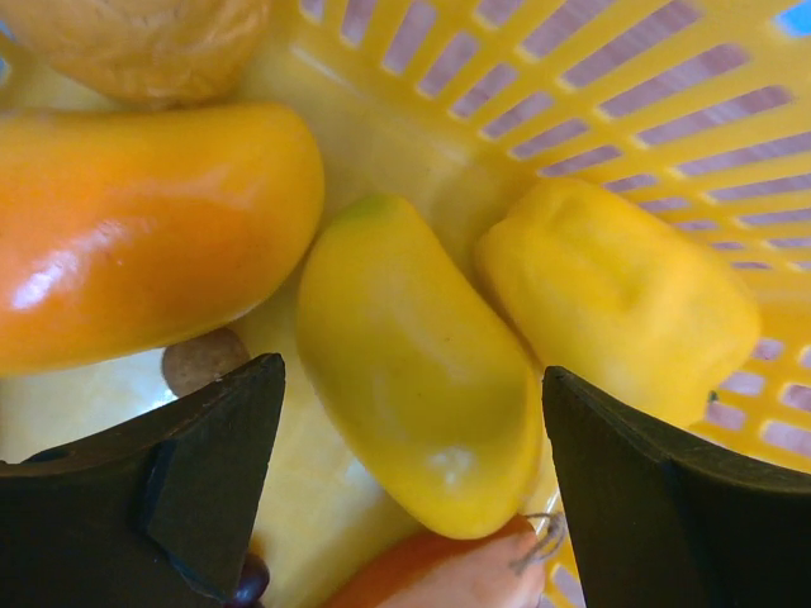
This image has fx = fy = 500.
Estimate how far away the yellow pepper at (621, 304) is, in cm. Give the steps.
Actual size: about 9.0 cm
Endpoints: (489, 228), (735, 369)
Size in the image = sqrt((735 - 489)^2 + (369 - 228)^2) = 284 px
Distance = focal length * actual size / size in the image = 500 * 9.0 / 284 = 15.8 cm
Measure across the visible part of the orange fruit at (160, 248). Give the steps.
Actual size: about 6.3 cm
Endpoints: (154, 113), (165, 345)
Size in the image = sqrt((165 - 154)^2 + (345 - 113)^2) = 232 px
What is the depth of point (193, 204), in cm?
12.7
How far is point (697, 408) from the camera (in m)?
0.15
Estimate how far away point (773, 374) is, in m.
0.17
